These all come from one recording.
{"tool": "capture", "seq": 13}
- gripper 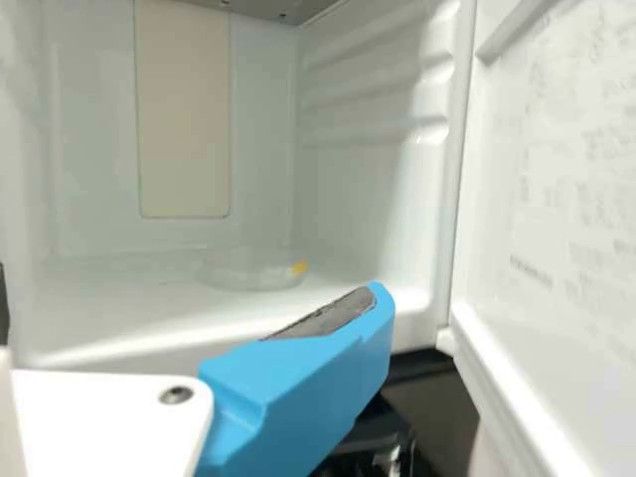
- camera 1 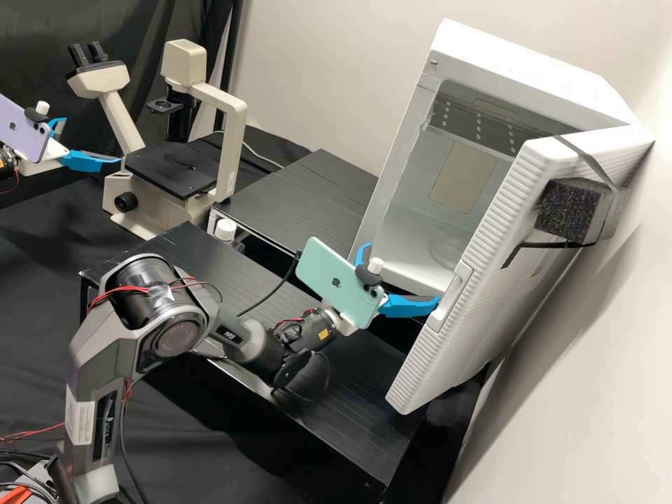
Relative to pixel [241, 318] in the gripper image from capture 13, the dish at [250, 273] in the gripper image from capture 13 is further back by 7.1 centimeters.
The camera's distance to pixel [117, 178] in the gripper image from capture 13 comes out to 48.3 centimeters.
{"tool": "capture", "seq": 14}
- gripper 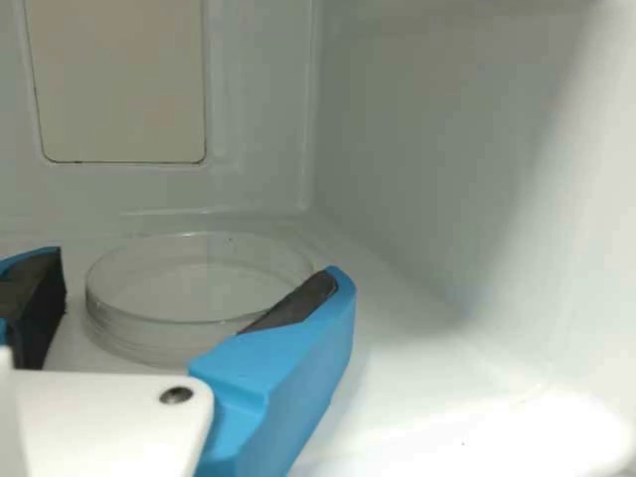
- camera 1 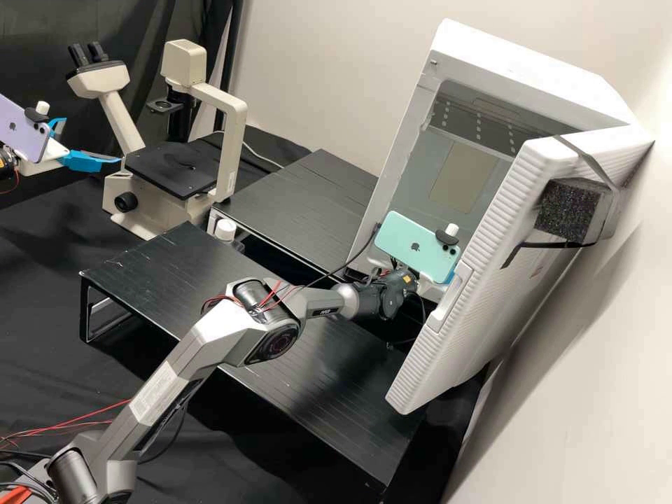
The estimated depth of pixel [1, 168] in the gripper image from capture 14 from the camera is 24.7 centimeters.
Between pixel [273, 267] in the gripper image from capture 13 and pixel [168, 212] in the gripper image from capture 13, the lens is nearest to pixel [273, 267] in the gripper image from capture 13.
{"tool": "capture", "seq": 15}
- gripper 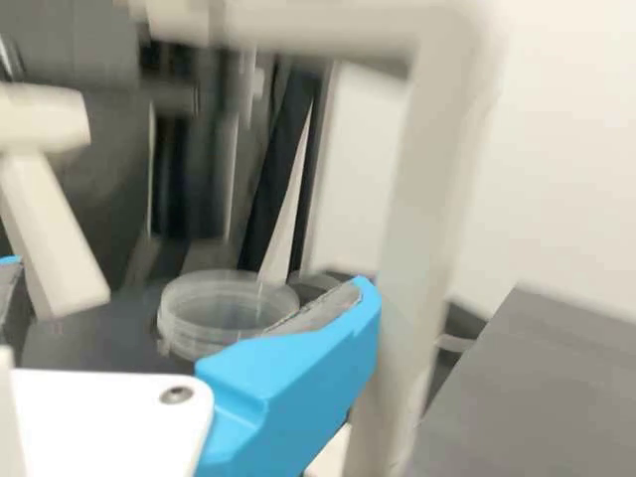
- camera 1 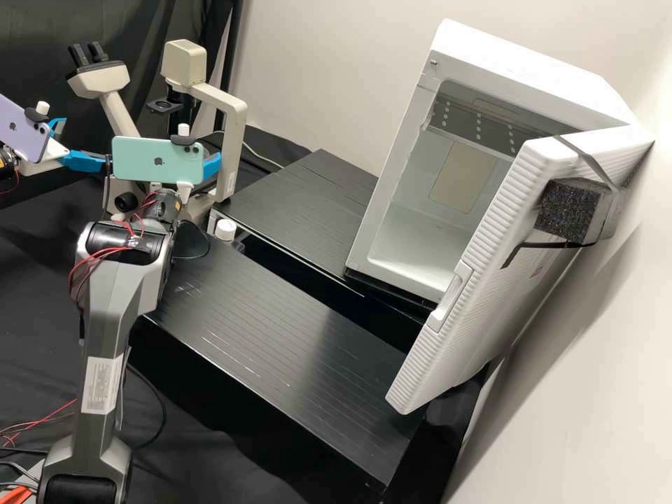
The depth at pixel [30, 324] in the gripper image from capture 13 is 23.6 centimeters.
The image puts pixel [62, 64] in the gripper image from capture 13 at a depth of 44.9 centimeters.
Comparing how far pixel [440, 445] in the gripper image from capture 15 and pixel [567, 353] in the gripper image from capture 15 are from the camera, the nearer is pixel [440, 445] in the gripper image from capture 15.
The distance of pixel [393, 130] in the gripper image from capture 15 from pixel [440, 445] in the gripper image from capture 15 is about 88.8 centimeters.
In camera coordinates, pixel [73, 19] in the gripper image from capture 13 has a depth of 44.8 centimeters.
